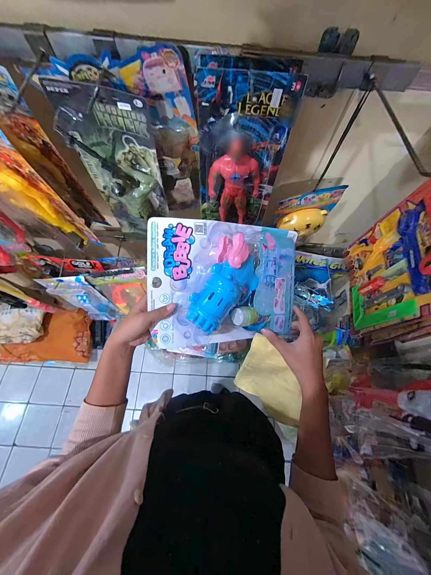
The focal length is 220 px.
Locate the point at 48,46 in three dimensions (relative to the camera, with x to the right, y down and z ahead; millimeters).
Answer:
(-253, -365, 340)

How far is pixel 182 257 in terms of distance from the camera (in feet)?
1.297

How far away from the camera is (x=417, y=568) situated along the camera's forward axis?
31.6 centimetres

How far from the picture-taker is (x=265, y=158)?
0.394 metres

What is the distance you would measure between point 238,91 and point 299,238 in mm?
405

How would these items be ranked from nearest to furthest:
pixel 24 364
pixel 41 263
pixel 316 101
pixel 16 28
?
pixel 16 28 → pixel 316 101 → pixel 41 263 → pixel 24 364

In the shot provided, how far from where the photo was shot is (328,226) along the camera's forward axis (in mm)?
745

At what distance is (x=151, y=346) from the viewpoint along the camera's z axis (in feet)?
4.410

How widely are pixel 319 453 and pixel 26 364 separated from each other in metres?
1.571

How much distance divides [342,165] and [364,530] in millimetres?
753

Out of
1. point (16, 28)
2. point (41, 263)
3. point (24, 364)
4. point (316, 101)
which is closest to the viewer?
point (16, 28)

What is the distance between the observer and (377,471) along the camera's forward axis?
0.564 meters

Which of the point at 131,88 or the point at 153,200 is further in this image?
the point at 153,200

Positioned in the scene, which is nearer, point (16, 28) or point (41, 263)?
point (16, 28)

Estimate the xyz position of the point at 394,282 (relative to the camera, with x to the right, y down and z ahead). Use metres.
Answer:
(0.371, -0.010, 0.465)

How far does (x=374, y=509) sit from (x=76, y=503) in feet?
1.636

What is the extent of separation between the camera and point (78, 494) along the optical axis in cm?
18.8

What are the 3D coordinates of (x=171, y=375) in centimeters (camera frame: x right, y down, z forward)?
(-26.1, 51.7, 131.9)

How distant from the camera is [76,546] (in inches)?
6.32

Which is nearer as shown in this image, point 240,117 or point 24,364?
point 240,117

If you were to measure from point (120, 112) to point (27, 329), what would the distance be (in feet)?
4.072

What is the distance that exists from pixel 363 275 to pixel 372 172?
9.94 inches

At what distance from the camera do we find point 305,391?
386mm
